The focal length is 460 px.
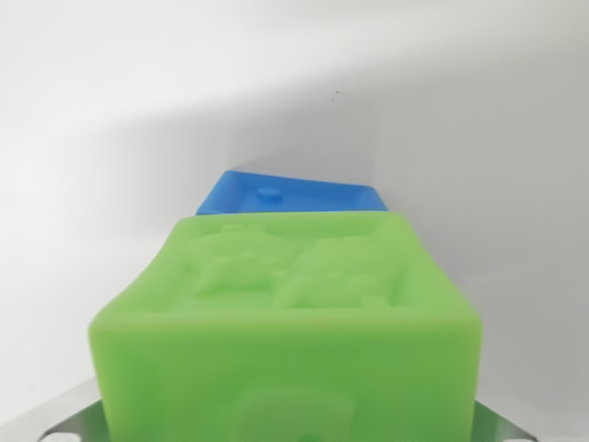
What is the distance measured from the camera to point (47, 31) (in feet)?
0.488

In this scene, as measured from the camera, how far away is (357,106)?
155 mm

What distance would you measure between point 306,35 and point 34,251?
12.3cm

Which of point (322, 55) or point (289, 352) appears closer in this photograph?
point (289, 352)

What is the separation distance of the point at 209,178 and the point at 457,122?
87mm

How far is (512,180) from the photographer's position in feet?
0.534

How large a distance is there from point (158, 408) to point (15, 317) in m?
0.137

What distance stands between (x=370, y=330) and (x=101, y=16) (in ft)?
0.441

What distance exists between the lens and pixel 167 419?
0.241 feet

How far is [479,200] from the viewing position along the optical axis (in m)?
0.165

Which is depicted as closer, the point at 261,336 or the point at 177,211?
the point at 261,336

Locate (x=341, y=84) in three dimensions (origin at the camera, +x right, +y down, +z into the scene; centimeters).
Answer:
(1.3, -4.5, 15.3)

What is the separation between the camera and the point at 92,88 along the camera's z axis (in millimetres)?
154

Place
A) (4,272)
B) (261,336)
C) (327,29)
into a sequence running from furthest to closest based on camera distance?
(4,272), (327,29), (261,336)

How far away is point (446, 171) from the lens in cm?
16.2

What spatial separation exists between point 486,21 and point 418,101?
0.102 feet

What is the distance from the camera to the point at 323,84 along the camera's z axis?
153 millimetres

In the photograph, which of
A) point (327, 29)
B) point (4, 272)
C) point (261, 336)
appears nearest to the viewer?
point (261, 336)

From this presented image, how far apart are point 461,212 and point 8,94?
0.158 meters

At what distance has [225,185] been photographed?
143 millimetres

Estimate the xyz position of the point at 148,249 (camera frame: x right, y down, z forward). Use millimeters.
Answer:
(-56, 10, 170)

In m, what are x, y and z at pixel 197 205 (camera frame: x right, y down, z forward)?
(-0.037, -0.006, 0.166)
